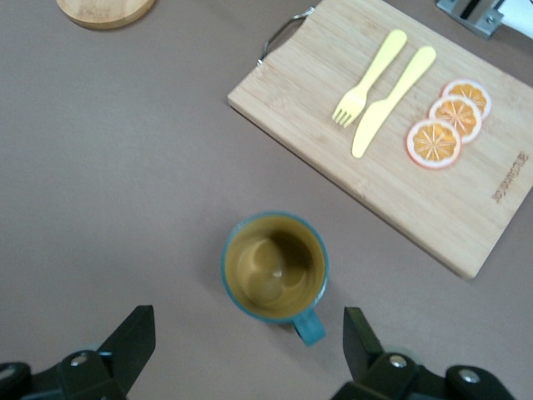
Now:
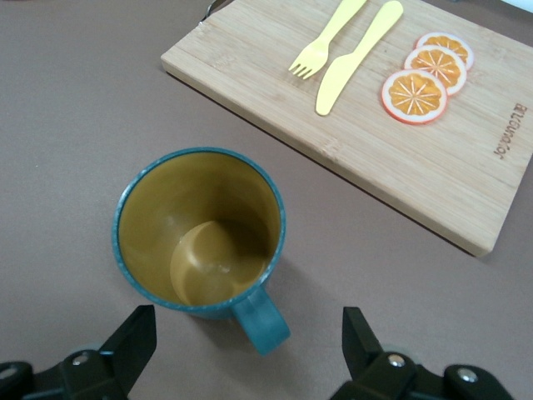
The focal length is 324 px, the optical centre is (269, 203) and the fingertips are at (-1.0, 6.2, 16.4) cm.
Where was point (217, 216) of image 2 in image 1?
[271, 235]
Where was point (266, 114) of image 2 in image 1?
[311, 154]
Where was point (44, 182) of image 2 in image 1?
[143, 200]
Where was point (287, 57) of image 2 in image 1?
[331, 101]
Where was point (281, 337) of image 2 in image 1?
[319, 337]
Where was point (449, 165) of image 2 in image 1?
[453, 206]
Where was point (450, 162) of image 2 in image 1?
[455, 204]
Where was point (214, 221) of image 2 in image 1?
[269, 239]
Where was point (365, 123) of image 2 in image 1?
[390, 166]
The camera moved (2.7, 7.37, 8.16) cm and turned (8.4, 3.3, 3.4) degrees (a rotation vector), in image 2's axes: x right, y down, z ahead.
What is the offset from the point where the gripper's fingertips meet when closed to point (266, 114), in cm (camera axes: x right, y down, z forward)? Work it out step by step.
Same point in image 1: (311, 154)
Lens distortion: small
Without the rotation = (311, 154) rotated by (-8.4, -3.3, -3.4) degrees = (290, 200)
Shift in y = 200 - 114 = 86 px
Pixels from centre = 200 - 203 = -3 px
Depth = (focal length · move down - pixels from centre · move ahead) / shift = (324 · 7.37 - (-3) · 8.16) / 86 = (2387.88 - (-24.48)) / 86 = 2412.36 / 86 = 28.1 cm
Right of the camera = (x - centre x) · depth / focal length = (266 - 269) · 28.1 / 324 = -0.3 cm
Down from the camera = (y - centre y) · depth / focal length = (114 - 203) · 28.1 / 324 = -7.7 cm
Offset = (right, down, depth) - fingertips = (-0.3, -7.7, 28.1) - (-1.0, 6.2, 16.4) = (0.7, -13.9, 11.7) cm
Is that point where the fingertips would close? no
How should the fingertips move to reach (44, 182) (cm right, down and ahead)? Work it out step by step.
Same point in image 1: (143, 200)
Lens distortion: small
Without the rotation = (143, 200) rotated by (-8.4, -3.3, -3.4) degrees = (121, 257)
Shift in x = 121 - 44 = 77 px
Pixels from centre = 121 - 269 = -148 px
Depth = (focal length · move right - pixels from centre · move ahead) / shift = (324 · 2.7 - (-148) · 8.16) / 77 = (874.8 - (-1207.68)) / 77 = 2082.48 / 77 = 27.0 cm
Right of the camera ≈ -19.0 cm
Down from the camera ≈ -1.8 cm
Offset = (right, down, depth) - fingertips = (-19.0, -1.8, 27.0) - (-1.0, 6.2, 16.4) = (-18.0, -8.0, 10.6) cm
Is that point where the fingertips would close? no
